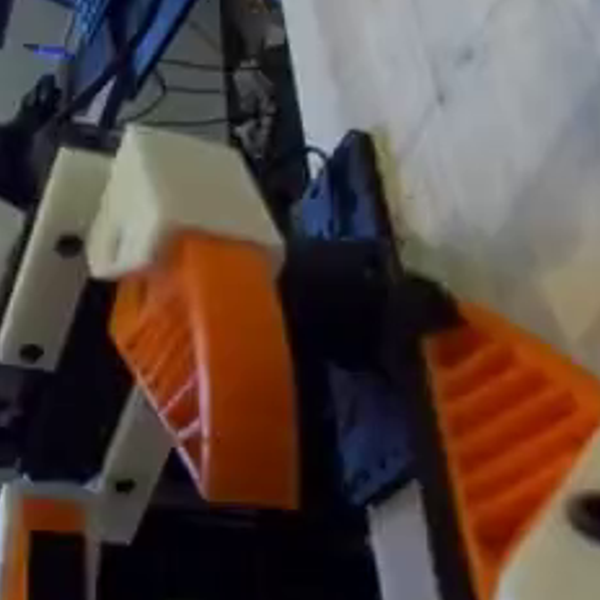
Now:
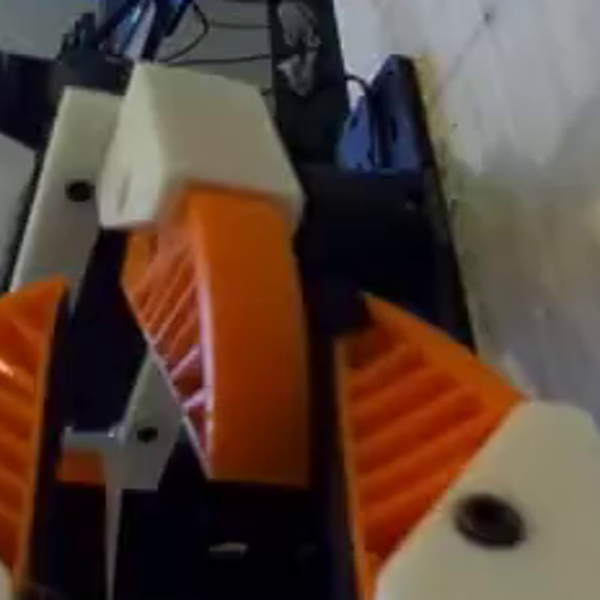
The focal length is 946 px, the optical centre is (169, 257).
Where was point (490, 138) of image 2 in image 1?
[443, 210]
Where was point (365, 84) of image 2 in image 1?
[326, 156]
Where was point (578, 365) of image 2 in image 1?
hidden
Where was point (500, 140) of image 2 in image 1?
[452, 213]
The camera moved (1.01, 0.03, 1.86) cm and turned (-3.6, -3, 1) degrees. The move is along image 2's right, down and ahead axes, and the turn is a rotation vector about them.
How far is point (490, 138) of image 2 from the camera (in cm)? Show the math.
Same point in image 1: (443, 210)
Lens distortion: small
With the camera's turn undone = (443, 210) rotated by (3.6, 3, -1) degrees = (498, 144)
Disparity in x = 498 − 490 = 8 px, too small to triangulate
Estimated depth ≈ 41.9 cm
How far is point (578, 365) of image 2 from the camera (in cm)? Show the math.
Same point in image 1: hidden, so can't triangulate
Estimated depth ≈ 34.5 cm
